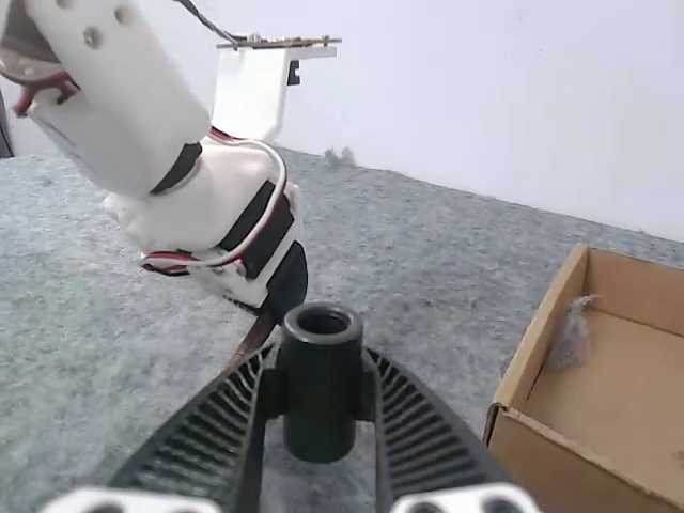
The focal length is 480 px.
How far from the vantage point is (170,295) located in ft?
1.145

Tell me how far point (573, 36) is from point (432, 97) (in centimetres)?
13.8

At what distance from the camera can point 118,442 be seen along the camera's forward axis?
0.776 ft

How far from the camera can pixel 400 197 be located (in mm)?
492

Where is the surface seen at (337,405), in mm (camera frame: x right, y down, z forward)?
(0, 37, 118)

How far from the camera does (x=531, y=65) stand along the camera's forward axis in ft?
1.422

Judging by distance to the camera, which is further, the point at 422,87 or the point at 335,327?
the point at 422,87

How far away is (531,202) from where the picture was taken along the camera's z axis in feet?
1.589

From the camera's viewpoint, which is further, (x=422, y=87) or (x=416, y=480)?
(x=422, y=87)

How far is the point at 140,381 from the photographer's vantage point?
274 millimetres

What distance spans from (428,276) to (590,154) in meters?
0.204

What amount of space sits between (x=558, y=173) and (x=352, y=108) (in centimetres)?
23.4

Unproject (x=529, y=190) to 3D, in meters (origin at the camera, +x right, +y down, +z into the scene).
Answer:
(0.191, -0.062, 0.483)

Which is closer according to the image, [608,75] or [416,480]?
[416,480]

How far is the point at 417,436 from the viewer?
0.090m

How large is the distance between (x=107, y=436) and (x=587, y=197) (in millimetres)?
434

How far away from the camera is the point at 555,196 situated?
0.471 meters
